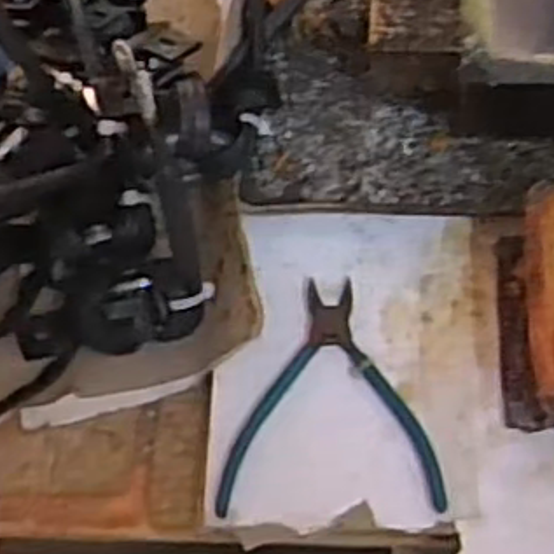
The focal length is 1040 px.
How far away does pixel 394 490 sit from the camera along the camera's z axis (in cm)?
61.1

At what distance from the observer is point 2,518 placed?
658 millimetres

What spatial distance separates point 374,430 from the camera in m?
0.625

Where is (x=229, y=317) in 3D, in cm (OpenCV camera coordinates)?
(-2.7, 2.3, 64.2)

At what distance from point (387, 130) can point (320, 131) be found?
4.5 cm

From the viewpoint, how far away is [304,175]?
2.276 feet

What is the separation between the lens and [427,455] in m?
0.612

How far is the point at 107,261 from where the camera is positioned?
2.207 ft

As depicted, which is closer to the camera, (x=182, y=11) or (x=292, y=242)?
(x=292, y=242)

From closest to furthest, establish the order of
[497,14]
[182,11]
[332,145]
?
[497,14] < [332,145] < [182,11]

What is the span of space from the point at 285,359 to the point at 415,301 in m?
0.088

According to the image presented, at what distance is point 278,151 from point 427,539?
266 millimetres

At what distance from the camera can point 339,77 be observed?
717 mm

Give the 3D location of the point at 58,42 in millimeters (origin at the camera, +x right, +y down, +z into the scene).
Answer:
(-149, -162, 729)

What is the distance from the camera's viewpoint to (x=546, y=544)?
58.7 centimetres

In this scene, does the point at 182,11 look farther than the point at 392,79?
Yes

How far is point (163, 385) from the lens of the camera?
2.213 ft

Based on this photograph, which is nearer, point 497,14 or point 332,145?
point 497,14

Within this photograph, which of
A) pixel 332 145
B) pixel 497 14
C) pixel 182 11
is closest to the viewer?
pixel 497 14

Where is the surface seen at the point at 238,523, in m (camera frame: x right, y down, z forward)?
(-0.019, 0.137, 0.613)

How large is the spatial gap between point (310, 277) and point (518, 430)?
0.159 metres

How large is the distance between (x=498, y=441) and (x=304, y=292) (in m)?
0.149

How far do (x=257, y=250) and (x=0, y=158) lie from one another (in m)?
0.163
